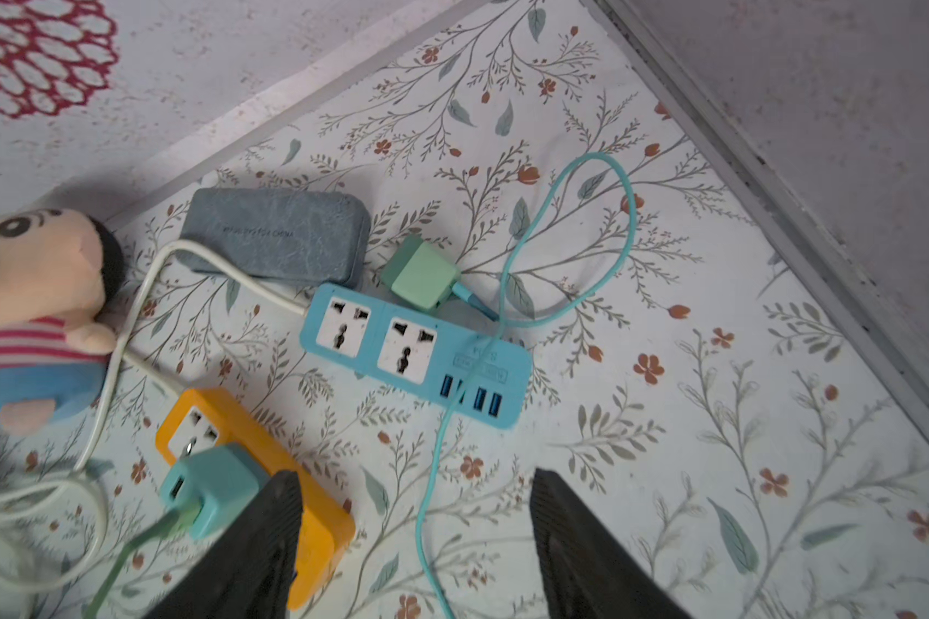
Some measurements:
Aiming the end effector at the orange power strip @ x=327, y=529 requires, in the camera image, a move down.
The remaining forward travel before the fingers are even with the pale green charger plug @ x=422, y=276 is 17cm.
The depth at the orange power strip @ x=327, y=529 is 23cm.
The teal plug @ x=218, y=479 appears at a camera distance of 22cm.
Measured from the camera, the blue power strip @ x=396, y=344 is 25cm away.
To line the gripper up with the orange power strip @ x=327, y=529, it needs to move 6cm left.
